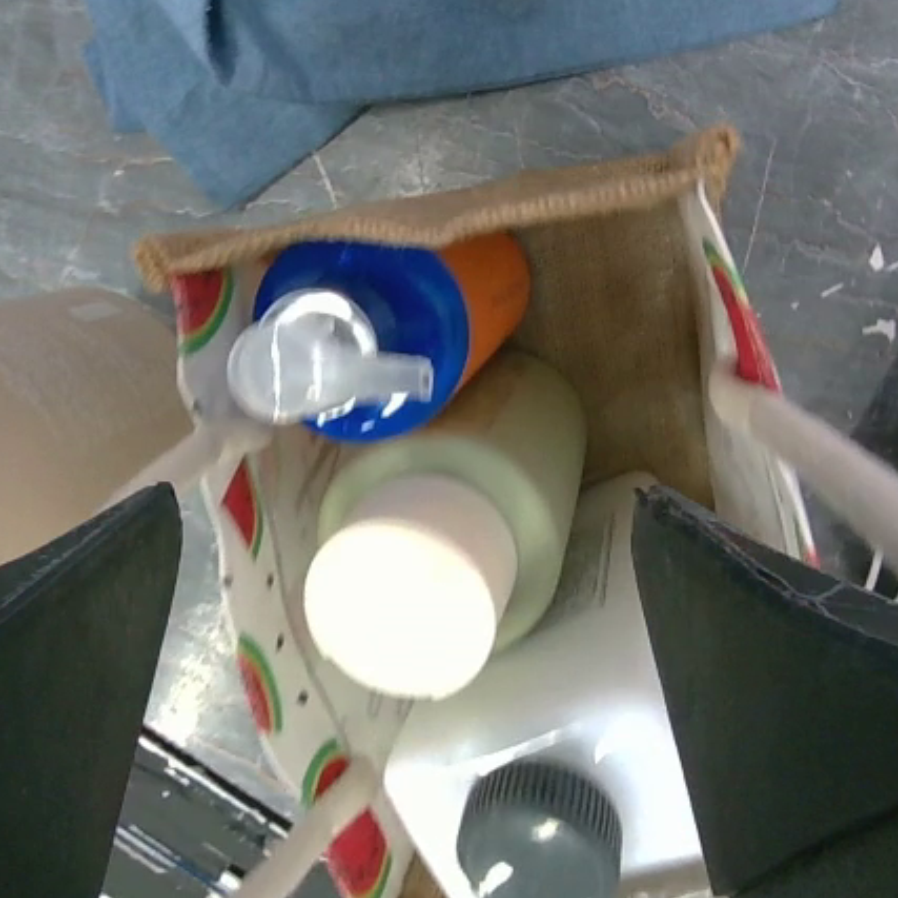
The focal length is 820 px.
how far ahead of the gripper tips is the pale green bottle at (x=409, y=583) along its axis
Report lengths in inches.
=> 0.4 in
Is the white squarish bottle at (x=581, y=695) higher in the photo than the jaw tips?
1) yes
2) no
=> 2
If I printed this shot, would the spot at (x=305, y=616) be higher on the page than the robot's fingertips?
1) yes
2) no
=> 2
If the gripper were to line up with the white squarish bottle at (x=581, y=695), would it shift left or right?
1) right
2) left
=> 1
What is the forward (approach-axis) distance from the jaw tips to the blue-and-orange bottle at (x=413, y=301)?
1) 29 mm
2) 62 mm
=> 2
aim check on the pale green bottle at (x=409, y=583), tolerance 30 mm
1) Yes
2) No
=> 2
